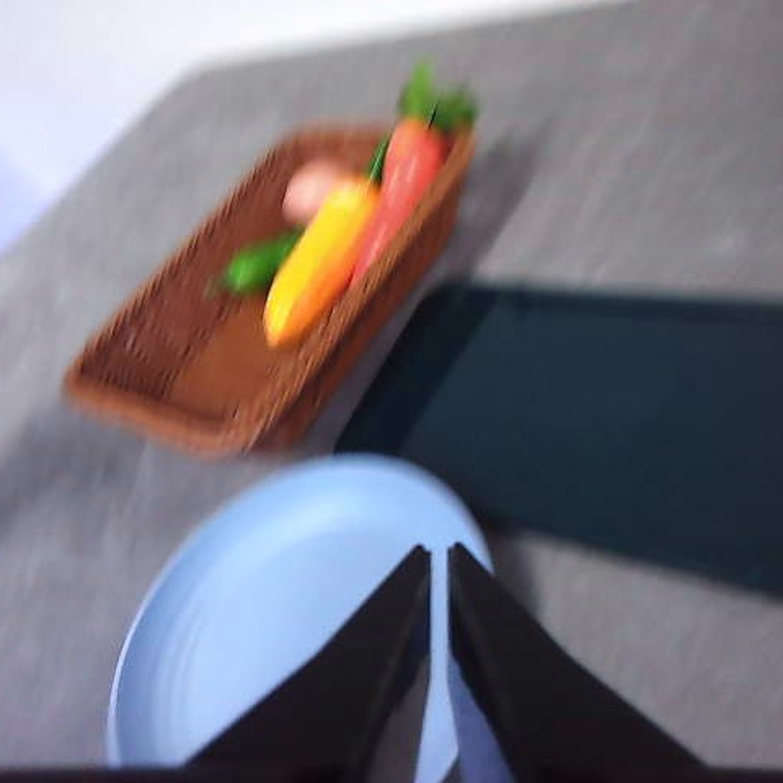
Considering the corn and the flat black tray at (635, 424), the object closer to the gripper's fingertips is the flat black tray.
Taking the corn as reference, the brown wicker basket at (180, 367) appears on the left side in the photo.
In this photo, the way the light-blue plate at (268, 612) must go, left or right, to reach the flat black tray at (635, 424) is right.
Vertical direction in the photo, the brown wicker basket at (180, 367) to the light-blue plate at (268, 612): down.
